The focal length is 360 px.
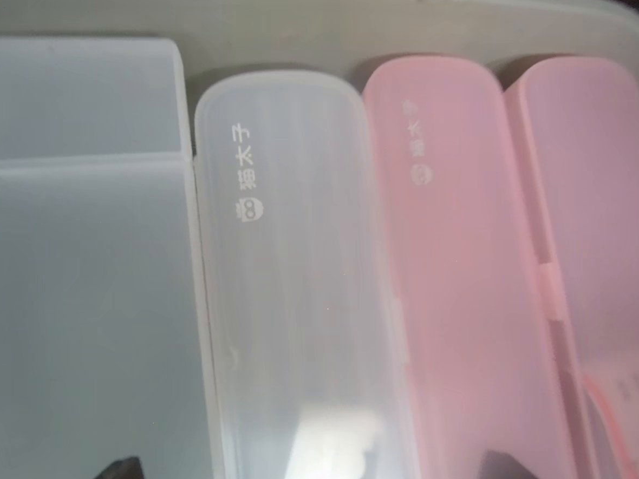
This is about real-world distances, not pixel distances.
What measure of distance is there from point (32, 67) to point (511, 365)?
0.225 meters

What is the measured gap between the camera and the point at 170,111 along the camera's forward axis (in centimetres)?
14.8

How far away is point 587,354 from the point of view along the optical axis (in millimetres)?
165

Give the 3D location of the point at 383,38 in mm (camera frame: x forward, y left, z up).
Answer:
(169, -29, 84)

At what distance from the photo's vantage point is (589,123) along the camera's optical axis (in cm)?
18.9

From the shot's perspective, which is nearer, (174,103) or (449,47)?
(174,103)

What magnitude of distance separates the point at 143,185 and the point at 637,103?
0.244 m

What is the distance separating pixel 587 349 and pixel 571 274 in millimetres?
33

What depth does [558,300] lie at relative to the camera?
6.68 inches

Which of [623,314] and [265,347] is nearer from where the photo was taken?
[265,347]

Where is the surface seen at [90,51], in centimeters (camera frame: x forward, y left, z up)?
(14.2, 8.7, 6.7)

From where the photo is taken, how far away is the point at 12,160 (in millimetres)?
130

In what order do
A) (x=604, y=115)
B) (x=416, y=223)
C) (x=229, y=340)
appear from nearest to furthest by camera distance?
(x=229, y=340) < (x=416, y=223) < (x=604, y=115)

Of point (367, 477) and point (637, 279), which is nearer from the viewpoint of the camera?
point (367, 477)

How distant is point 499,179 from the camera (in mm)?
182

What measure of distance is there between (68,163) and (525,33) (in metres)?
0.207

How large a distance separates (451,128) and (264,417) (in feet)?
0.494

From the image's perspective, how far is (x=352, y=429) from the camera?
5.82 inches

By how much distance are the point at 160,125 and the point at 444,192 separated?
12.8cm

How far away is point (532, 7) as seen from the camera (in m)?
0.171

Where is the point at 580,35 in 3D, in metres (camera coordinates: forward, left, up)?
(0.186, -0.128, 0.093)

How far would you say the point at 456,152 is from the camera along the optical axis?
17.9 centimetres

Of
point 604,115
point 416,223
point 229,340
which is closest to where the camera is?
point 229,340
